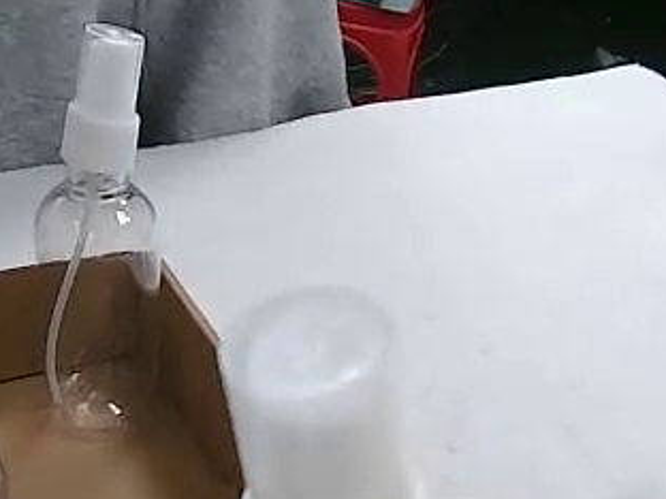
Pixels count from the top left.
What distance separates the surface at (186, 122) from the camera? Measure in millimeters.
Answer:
Close to 581 mm.
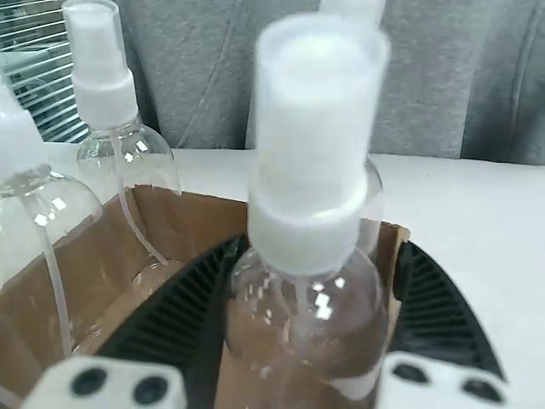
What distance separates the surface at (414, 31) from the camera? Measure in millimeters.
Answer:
Close to 270 mm.
